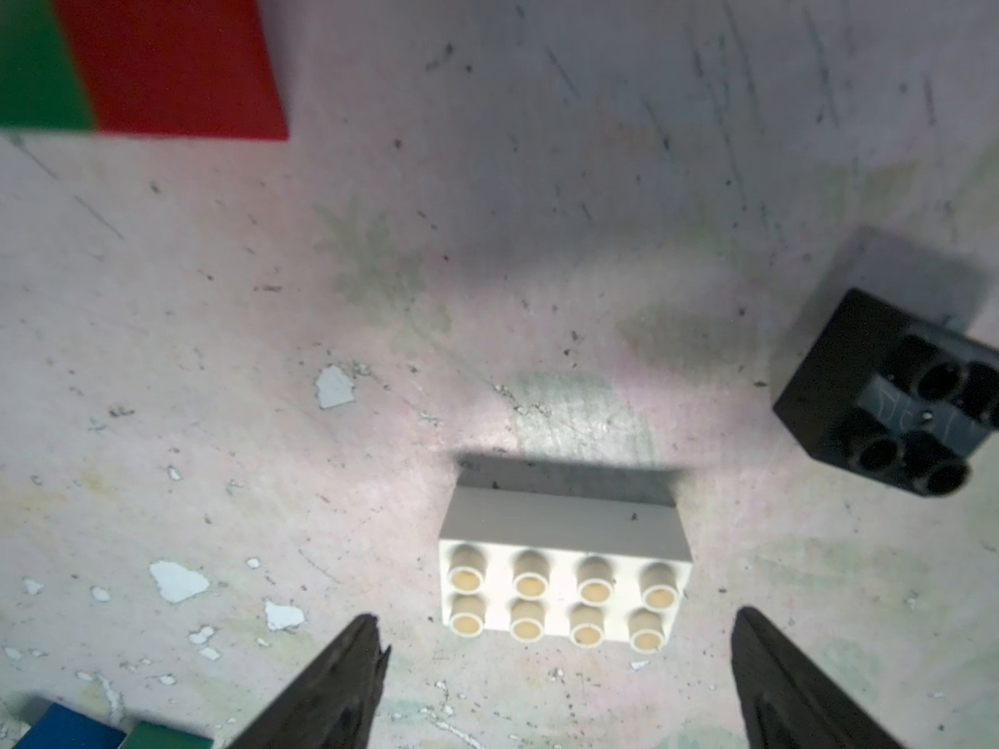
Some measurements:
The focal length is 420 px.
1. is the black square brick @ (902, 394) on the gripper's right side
Yes.
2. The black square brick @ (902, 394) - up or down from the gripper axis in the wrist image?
Up.
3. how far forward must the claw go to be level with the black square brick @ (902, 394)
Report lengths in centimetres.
1.1 cm.
